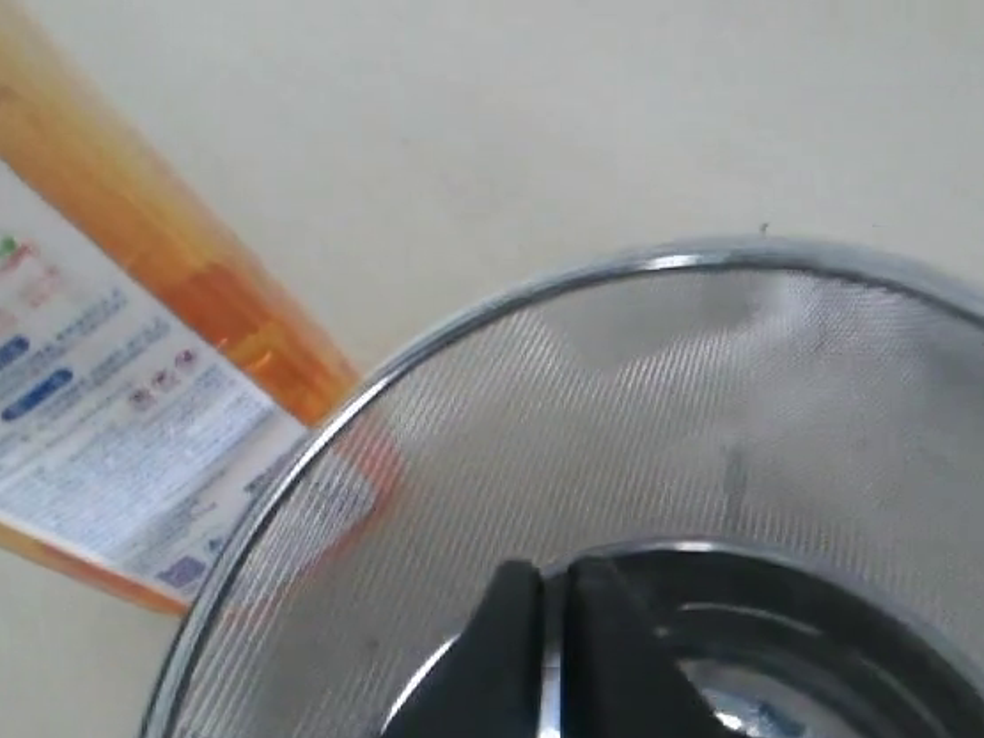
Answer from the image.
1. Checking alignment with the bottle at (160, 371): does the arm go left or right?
Left.
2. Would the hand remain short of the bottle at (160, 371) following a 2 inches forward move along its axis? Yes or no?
Yes.
